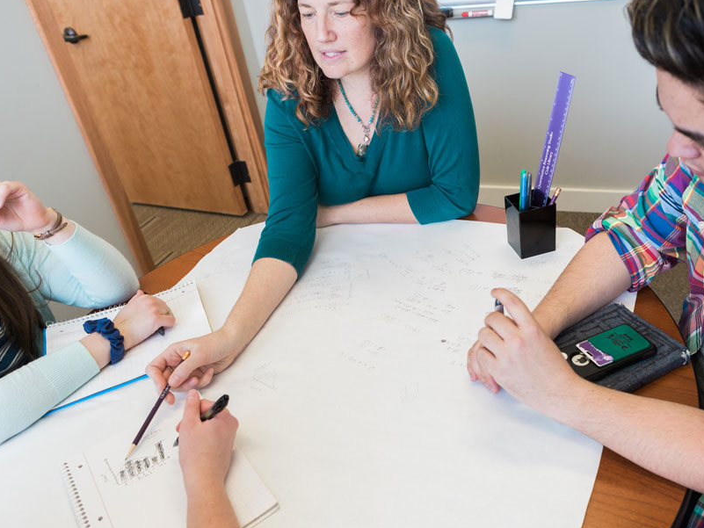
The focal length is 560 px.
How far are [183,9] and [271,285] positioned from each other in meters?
1.95

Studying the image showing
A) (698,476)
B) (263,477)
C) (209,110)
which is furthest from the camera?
(209,110)

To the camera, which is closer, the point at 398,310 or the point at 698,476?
the point at 698,476

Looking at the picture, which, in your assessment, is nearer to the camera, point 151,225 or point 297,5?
point 297,5

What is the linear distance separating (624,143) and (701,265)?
164cm

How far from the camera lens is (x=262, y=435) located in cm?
83

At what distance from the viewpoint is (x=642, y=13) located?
0.63 m

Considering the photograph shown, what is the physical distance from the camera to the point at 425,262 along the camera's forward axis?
1.15 meters

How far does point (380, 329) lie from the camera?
99cm

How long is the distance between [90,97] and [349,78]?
2.24 metres

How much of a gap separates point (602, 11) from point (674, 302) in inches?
44.4

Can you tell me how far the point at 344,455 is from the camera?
0.78 m

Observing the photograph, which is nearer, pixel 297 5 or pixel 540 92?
pixel 297 5

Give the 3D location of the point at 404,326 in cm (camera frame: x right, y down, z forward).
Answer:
(9, 11, 98)

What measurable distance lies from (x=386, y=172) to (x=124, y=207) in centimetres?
141

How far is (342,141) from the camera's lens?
1318mm

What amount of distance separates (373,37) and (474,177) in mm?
385

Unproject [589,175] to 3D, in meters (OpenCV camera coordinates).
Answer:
(1.07, -0.40, 2.46)

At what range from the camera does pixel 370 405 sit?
0.85 metres

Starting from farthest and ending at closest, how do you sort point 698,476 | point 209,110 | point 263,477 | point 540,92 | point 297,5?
point 209,110 > point 540,92 > point 297,5 > point 263,477 > point 698,476

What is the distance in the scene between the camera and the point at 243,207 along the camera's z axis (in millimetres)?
3096

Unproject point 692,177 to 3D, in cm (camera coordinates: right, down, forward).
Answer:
(55, -14, 87)

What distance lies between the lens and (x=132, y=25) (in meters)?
2.70
